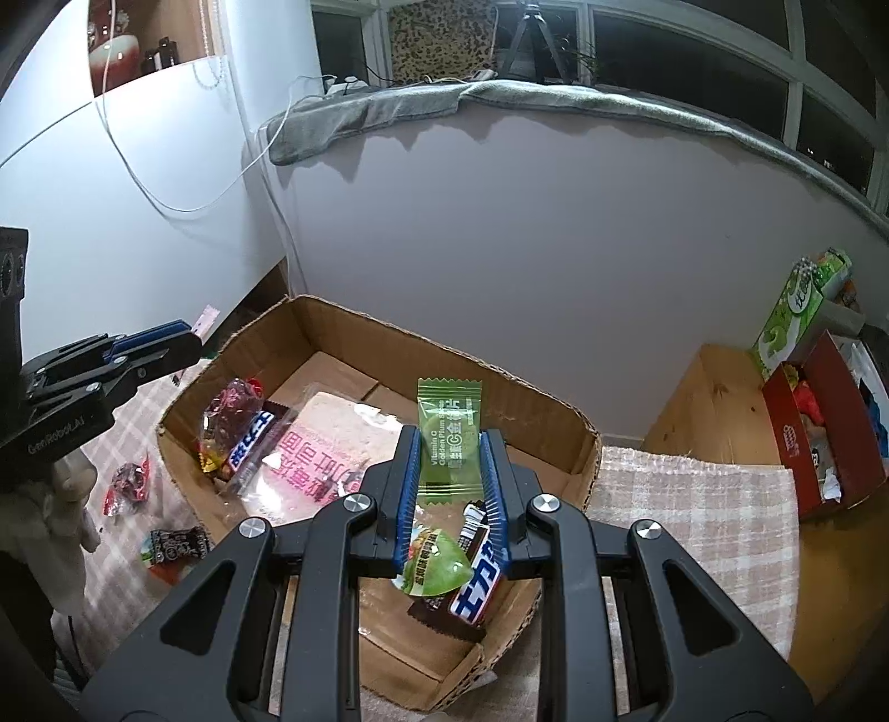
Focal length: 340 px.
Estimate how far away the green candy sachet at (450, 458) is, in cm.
12.7
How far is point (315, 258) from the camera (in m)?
0.72
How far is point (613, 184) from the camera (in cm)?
44.0
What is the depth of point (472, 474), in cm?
11.5
